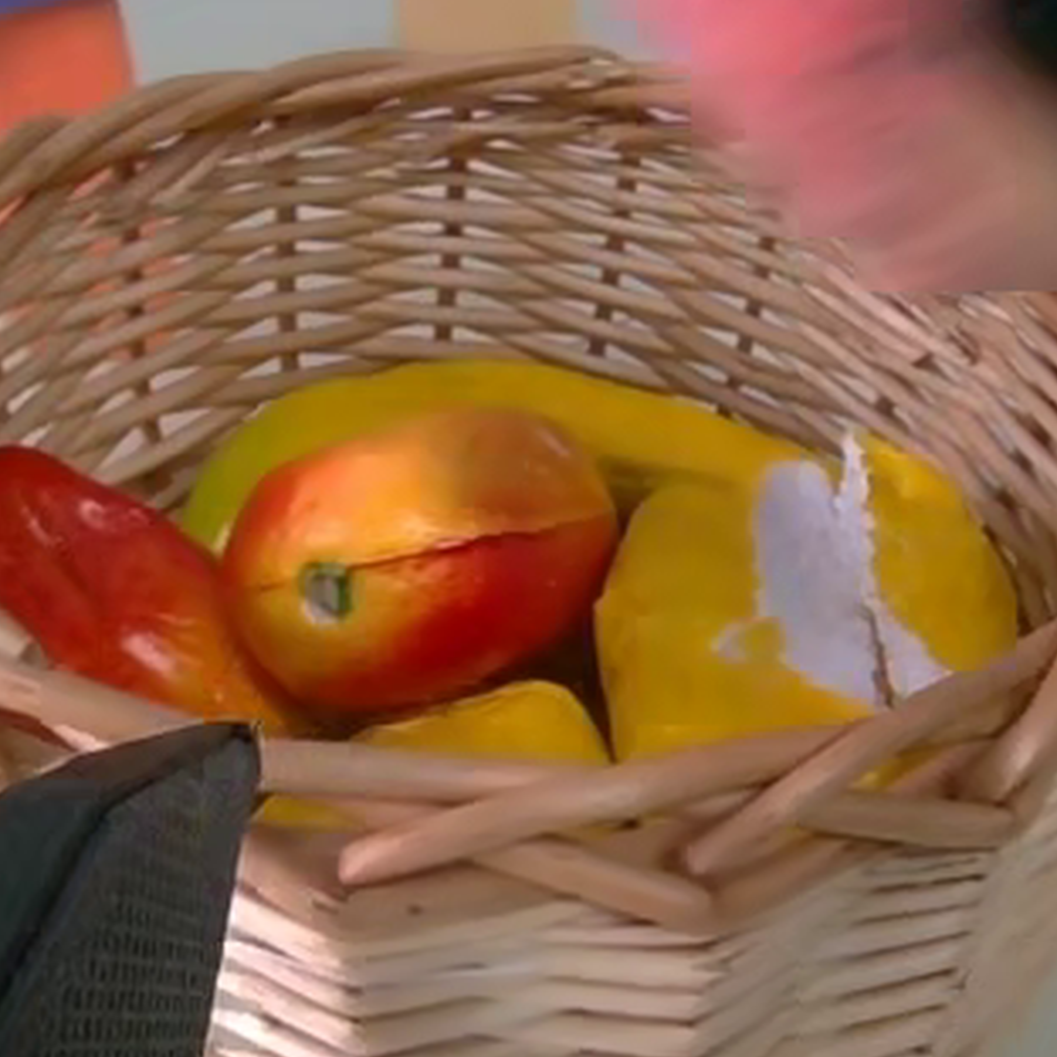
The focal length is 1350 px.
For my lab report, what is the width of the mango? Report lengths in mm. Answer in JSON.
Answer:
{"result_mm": 44}
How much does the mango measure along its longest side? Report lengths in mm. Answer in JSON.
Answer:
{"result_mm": 66}
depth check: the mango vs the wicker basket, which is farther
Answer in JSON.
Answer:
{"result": "mango"}
